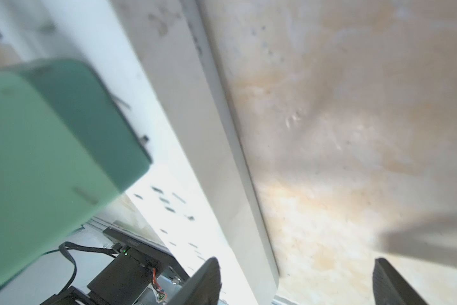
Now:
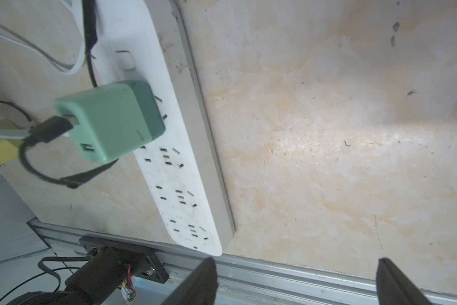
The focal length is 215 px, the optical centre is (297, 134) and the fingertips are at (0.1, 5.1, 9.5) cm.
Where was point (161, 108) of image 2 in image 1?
[133, 122]
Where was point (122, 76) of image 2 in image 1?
[41, 47]
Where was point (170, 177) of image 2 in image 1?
[176, 224]
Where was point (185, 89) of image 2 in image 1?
[179, 73]
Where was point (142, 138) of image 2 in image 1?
[92, 200]
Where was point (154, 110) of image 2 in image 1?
[119, 126]
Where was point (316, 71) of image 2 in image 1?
out of view
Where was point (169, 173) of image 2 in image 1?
[174, 219]
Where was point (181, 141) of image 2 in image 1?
[183, 183]
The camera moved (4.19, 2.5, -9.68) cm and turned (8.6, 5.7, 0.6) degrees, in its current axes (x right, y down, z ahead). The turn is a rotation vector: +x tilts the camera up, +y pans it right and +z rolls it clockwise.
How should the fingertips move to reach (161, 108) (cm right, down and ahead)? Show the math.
Match in image 1: (133, 122)
Lens distortion: small
Corrected for the turn = (133, 122) rotated by (-8.6, -5.7, -0.6) degrees = (96, 157)
Disparity in x = 96 - 161 = -65 px
Pixels from centre = 96 - 297 = -201 px
Depth = (focal length · move right - pixels from centre · move ahead) / disparity = (215 · 4.19 - (-201) · (-9.68)) / (-65) = (900.85 - 1945.68) / (-65) = -1044.83 / (-65) = 16.1 cm
Right of the camera ≈ -10.2 cm
Down from the camera ≈ -1.8 cm
From the fingertips = (right, down, depth) - fingertips = (-10.2, -1.8, 16.1) - (0.1, 5.1, 9.5) = (-10.3, -6.9, 6.6) cm
Between the fingers? no
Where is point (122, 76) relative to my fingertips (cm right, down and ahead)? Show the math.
Match in image 1: (41, 47)
Lens distortion: small
Corrected for the turn = (41, 47) rotated by (-8.6, -5.7, -0.6) degrees = (-3, 77)
Disparity in x = -3 - 122 = -125 px
Pixels from centre = -3 - 297 = -300 px
Depth = (focal length · move right - pixels from centre · move ahead) / disparity = (215 · 4.19 - (-300) · (-9.68)) / (-125) = (900.85 - 2904) / (-125) = -2003.15 / (-125) = 16.0 cm
Right of the camera ≈ -13.0 cm
Down from the camera ≈ -4.1 cm
From the fingertips = (right, down, depth) - fingertips = (-13.0, -4.1, 16.0) - (0.1, 5.1, 9.5) = (-13.1, -9.2, 6.5) cm
Between the fingers? no
